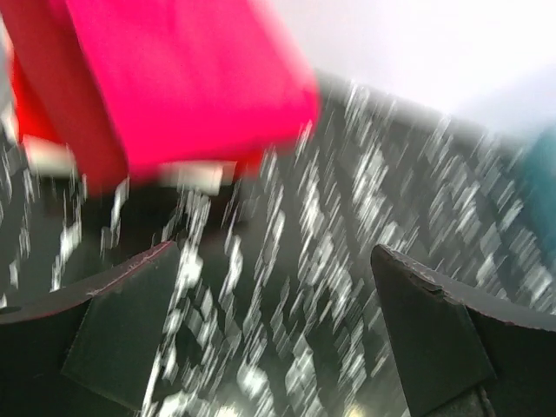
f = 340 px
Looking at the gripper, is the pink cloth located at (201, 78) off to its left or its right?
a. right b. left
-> b
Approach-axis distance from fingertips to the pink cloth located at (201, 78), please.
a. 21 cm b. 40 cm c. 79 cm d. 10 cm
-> a
